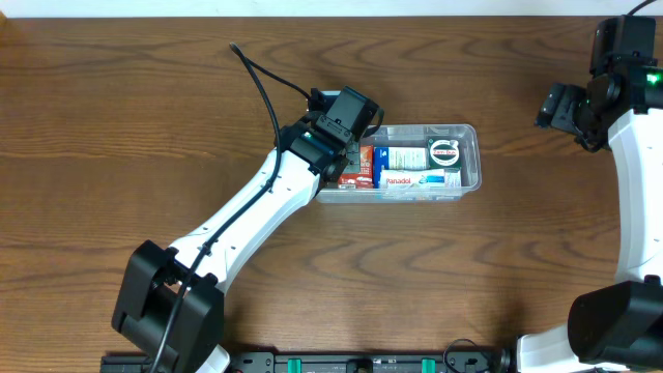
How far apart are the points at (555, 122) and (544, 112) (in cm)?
3.3
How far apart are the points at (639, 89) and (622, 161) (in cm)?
7.3
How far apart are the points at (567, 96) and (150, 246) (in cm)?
58.2
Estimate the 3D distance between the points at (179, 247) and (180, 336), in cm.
8.1
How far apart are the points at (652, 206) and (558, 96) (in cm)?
29.9
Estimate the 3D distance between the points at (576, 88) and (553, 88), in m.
0.034
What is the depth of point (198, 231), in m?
0.460
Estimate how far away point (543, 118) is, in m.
0.704
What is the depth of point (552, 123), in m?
0.675
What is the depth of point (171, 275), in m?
0.475
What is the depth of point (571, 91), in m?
0.669
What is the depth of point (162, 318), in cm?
45.8
